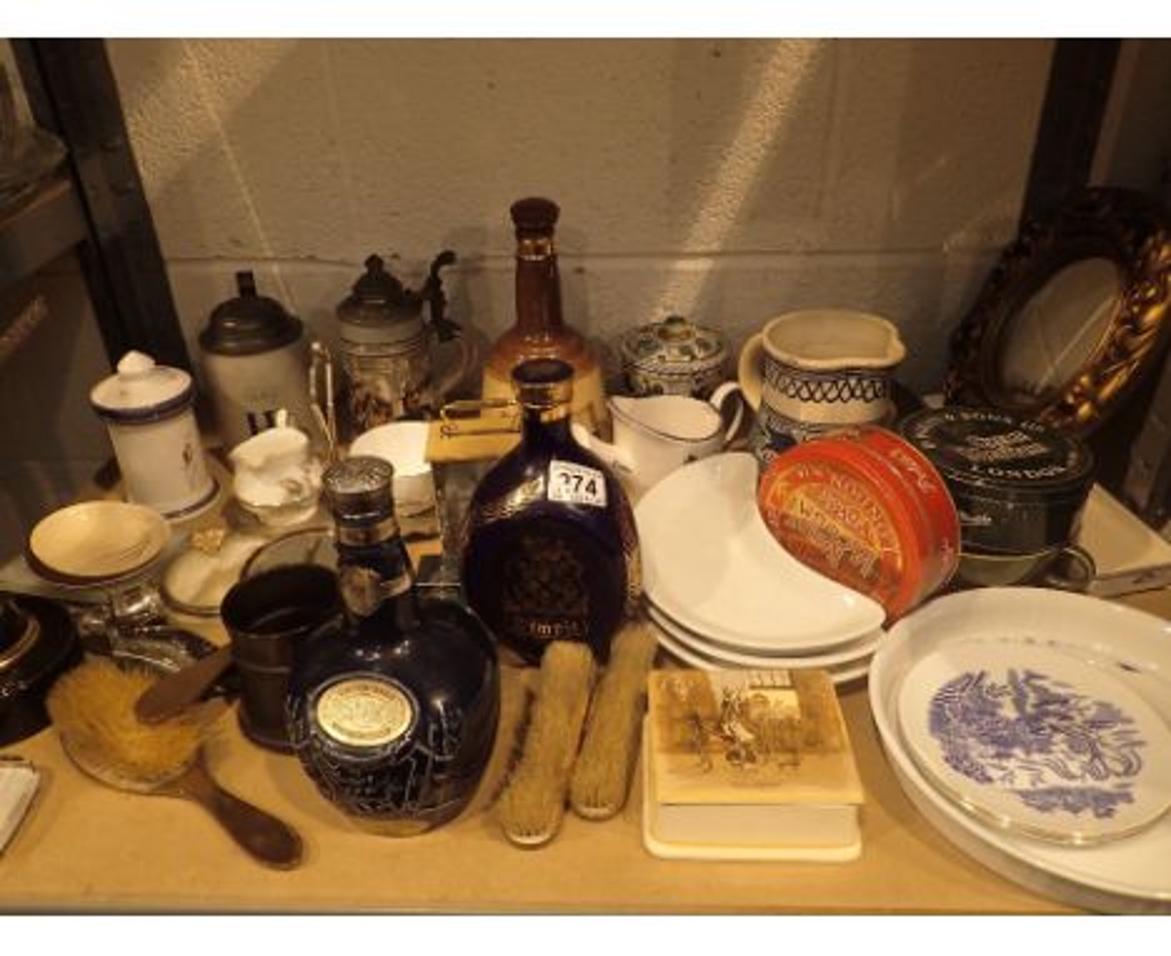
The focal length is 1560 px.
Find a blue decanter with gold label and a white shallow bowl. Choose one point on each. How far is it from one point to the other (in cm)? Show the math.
Blue decanter with gold label: at (391, 679), depth ~ 92.7 cm
White shallow bowl: at (739, 566), depth ~ 110.7 cm
Offset across the image ~ 23.1 cm
Depth offset = 110.7 - 92.7 = 18.0 cm
Total distance = sqrt(offset across the image**2 + depth offset**2) = sqrt(23.1**2 + 18.0**2) = 29.3 cm
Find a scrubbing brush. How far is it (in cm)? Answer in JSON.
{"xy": [156, 754], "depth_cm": 97.7}
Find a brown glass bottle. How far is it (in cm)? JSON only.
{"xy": [541, 316], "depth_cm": 122.2}
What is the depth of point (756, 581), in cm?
109.6
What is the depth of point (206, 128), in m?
1.27
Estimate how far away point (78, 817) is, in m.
0.97
